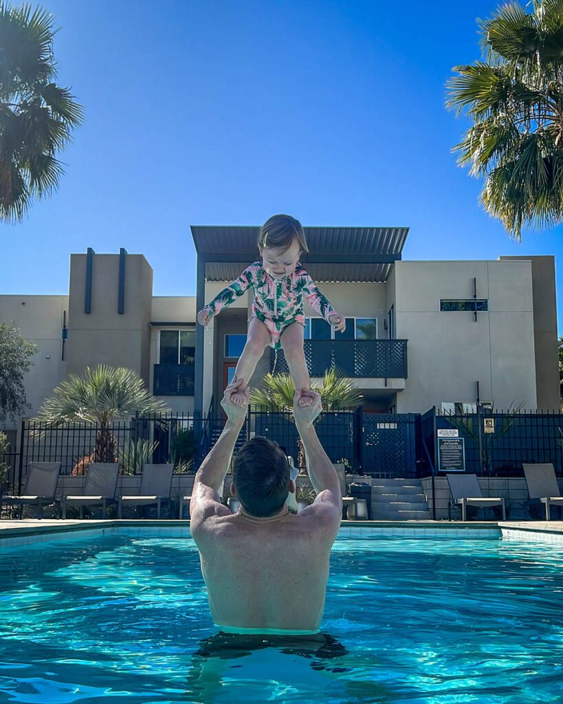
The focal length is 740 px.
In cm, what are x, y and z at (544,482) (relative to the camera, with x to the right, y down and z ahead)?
(512, 254, 1438)

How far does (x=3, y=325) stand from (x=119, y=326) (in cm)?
389

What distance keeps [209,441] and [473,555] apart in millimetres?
10504

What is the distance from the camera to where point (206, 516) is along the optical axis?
3053 mm

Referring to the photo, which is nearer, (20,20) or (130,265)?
(20,20)

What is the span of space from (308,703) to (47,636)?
1.90 metres

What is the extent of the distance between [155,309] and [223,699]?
81.2ft

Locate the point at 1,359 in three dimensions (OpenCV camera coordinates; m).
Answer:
(-8.53, 0.22, 22.47)

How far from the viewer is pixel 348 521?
469 inches

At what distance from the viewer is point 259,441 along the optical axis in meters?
3.00

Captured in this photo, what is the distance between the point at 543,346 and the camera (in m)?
23.6

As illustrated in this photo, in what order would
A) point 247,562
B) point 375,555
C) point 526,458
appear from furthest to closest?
1. point 526,458
2. point 375,555
3. point 247,562

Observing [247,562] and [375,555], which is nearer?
[247,562]

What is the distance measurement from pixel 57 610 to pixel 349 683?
2.59m

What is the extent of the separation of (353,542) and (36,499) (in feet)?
21.6

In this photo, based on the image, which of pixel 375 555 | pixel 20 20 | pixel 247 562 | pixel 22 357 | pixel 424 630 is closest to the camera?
pixel 247 562

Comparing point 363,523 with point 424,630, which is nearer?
point 424,630

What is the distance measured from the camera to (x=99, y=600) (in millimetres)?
5316

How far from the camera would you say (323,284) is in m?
24.8

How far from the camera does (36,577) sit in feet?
21.4

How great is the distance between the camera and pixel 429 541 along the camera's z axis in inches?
420

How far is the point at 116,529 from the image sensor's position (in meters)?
11.8

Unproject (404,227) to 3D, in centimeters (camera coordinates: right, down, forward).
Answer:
(347, -352, 2086)
